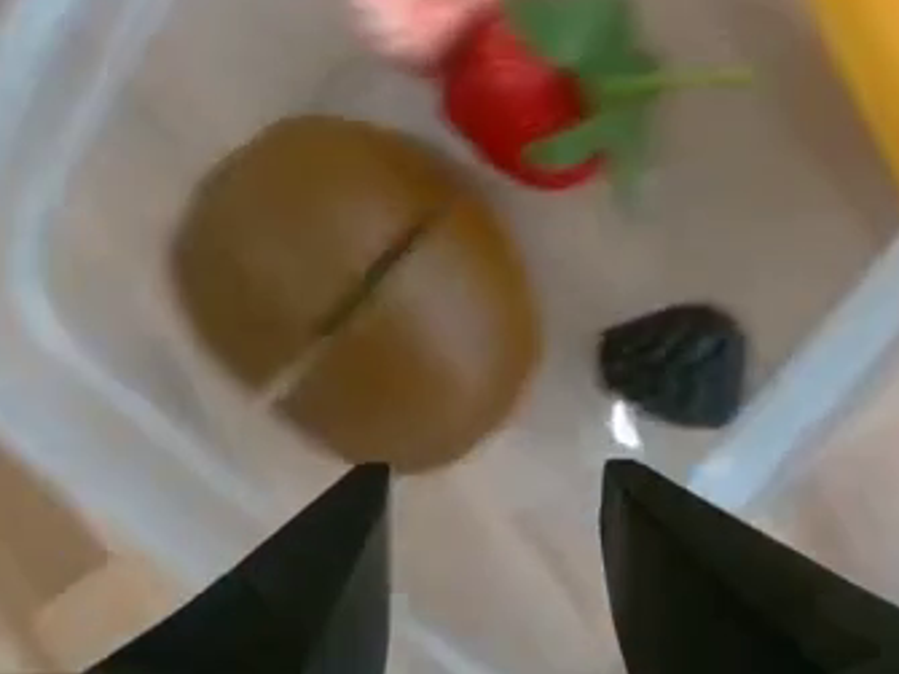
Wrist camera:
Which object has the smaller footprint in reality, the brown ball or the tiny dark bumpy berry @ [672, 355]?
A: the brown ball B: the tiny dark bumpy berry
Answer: B
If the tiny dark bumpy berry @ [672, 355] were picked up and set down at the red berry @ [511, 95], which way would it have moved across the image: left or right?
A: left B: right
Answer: A
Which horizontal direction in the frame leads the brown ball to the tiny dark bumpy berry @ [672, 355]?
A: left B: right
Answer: B
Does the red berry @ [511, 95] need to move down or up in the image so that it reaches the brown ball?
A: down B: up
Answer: A
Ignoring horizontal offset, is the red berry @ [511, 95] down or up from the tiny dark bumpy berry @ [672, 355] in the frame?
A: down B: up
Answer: B
